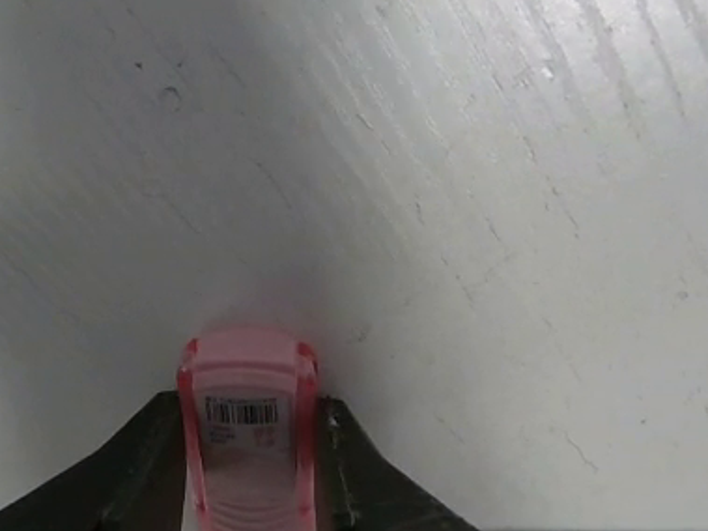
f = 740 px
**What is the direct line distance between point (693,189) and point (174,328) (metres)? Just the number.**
0.093

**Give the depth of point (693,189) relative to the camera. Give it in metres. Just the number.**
0.129

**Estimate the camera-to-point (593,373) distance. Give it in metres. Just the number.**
0.146

